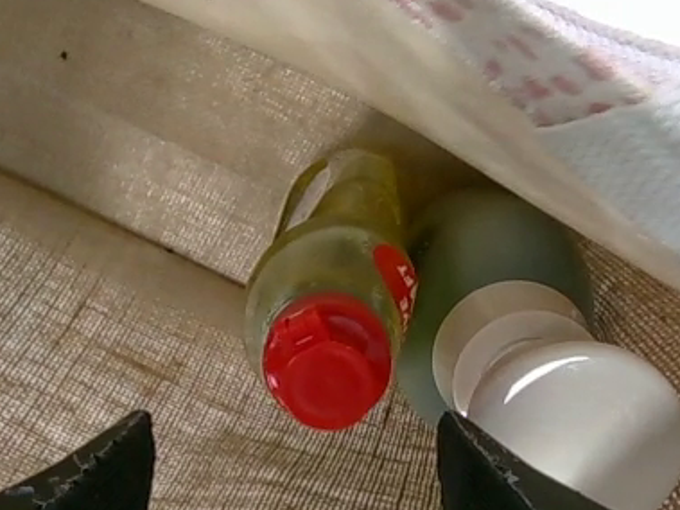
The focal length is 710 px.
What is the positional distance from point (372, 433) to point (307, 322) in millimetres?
180

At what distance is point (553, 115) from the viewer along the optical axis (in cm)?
10.0

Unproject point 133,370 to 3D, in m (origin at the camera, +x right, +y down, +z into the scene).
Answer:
(-0.094, 0.053, 0.313)

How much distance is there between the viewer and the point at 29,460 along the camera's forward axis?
10.52 inches

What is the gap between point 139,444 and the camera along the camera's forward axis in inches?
5.12

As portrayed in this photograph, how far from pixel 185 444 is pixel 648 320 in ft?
0.633

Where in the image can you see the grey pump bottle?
(566,408)

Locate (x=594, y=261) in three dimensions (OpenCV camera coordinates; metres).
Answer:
(0.086, 0.003, 0.242)

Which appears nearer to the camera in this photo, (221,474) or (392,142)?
(221,474)

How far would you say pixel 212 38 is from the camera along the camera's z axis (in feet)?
1.097

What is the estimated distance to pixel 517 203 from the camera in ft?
0.817

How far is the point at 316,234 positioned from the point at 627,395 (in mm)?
89

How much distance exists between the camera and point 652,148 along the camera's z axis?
0.092 m

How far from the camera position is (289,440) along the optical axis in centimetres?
31.0

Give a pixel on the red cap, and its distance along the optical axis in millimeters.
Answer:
(327, 358), 149 millimeters

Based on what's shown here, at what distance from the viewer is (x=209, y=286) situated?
34.8 cm

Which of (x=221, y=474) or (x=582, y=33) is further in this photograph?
(x=221, y=474)

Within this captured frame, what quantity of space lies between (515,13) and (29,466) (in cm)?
25.4

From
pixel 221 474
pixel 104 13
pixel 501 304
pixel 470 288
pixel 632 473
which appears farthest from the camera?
pixel 104 13
